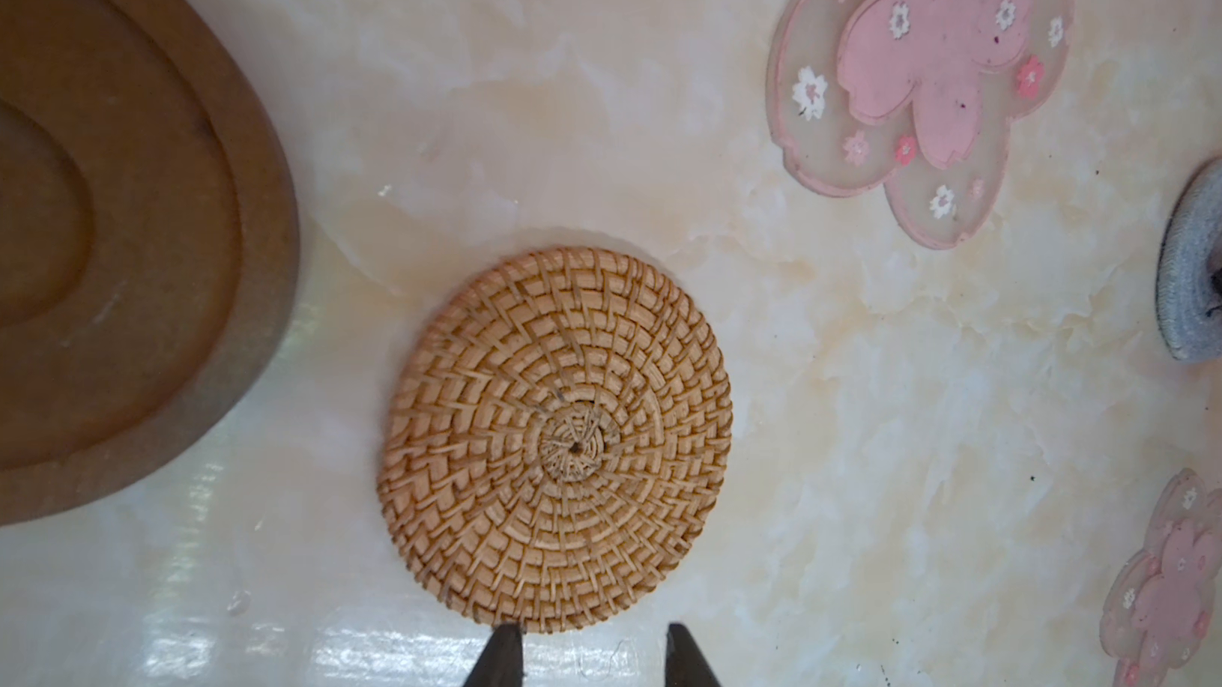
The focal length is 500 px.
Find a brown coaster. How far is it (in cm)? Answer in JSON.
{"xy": [90, 221], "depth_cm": 9.8}
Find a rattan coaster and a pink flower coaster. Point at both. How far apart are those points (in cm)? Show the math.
Rattan coaster: pixel (560, 433), depth ~ 14.4 cm
Pink flower coaster: pixel (929, 11), depth ~ 17.6 cm
Offset across the image ~ 18.5 cm
Depth offset = 17.6 - 14.4 = 3.2 cm
Total distance = sqrt(offset across the image**2 + depth offset**2) = sqrt(18.5**2 + 3.2**2) = 18.8 cm
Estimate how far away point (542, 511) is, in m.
0.145
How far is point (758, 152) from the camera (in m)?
0.161
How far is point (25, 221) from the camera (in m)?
0.095
